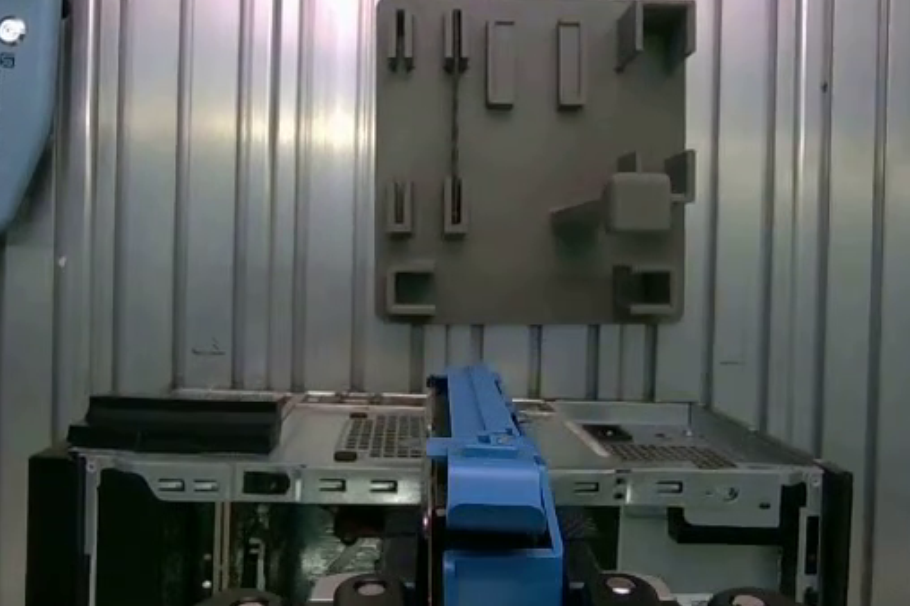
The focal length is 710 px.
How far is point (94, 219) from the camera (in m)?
0.473
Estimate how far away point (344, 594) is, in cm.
11.0
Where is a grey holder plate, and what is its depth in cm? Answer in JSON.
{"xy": [538, 167], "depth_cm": 47.3}
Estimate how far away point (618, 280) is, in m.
0.468
